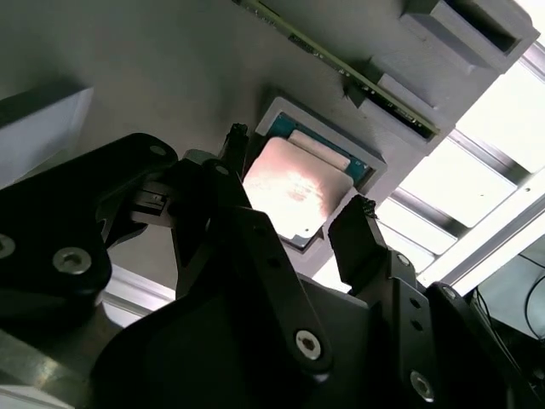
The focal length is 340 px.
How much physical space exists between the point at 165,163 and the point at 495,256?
7.57 inches

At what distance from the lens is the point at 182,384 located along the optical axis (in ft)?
0.18

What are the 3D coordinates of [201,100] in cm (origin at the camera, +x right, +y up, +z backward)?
(-3.0, 4.4, -14.6)

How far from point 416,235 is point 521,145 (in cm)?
6.7

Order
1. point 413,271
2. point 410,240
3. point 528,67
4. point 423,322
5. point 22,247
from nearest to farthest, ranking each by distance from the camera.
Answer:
point 22,247, point 423,322, point 413,271, point 528,67, point 410,240

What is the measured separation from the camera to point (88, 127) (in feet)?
0.50

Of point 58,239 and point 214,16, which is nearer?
point 58,239

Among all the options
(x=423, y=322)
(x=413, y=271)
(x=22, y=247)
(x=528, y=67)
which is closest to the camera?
(x=22, y=247)

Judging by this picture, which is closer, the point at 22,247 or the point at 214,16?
the point at 22,247

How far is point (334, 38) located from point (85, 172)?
0.10 metres

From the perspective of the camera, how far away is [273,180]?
0.15m

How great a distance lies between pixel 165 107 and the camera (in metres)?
0.15

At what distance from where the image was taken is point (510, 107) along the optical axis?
0.15 m

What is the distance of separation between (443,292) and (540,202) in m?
0.12

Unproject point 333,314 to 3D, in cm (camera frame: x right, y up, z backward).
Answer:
(1.5, -2.7, -8.1)

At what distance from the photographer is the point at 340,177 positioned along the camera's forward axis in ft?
0.48

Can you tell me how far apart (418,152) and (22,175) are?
16.6cm

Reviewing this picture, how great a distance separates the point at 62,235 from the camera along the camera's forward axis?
6.6cm

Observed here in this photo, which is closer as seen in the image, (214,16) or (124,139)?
(124,139)

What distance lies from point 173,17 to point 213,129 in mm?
46

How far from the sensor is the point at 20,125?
109 millimetres

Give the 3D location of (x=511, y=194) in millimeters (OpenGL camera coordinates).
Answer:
(125, 4, -174)

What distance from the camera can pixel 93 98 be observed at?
0.480ft
